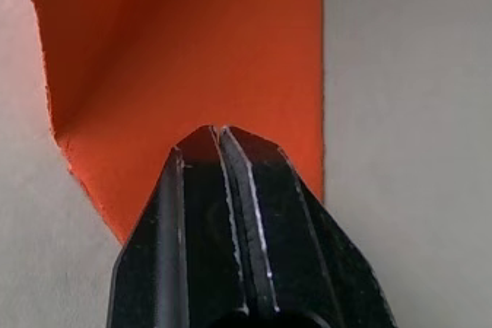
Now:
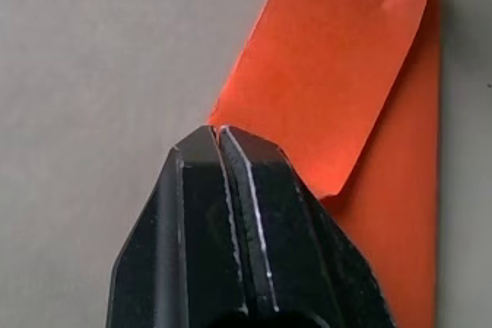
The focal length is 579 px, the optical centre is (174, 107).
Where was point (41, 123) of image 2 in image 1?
out of view
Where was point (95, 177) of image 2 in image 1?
[15, 71]
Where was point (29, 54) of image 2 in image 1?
out of view
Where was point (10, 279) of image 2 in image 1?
out of view
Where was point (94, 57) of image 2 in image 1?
out of view
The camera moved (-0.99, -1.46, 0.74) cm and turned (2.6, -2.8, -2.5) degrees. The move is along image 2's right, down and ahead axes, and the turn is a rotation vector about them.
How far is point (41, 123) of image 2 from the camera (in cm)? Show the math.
In image 1: out of view, so can't triangulate
Depth ≈ 10.2 cm
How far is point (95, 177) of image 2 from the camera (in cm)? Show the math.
In image 1: (15, 71)
Lens distortion: small
Corrected for the turn = (15, 71) rotated by (-2.6, 2.8, 2.5) degrees = (46, 91)
Parallax in y = 91 − 177 = -86 px
Pixels from centre = 91 − 107 = -16 px
Depth = (focal length × move down − pixels from centre × move ahead) / parallax = (579 × (-1.46) − (-16) × 0.74) / (-86) = (-845.34 − (-11.84)) / (-86) = -833.5 / (-86) = 9.7 cm
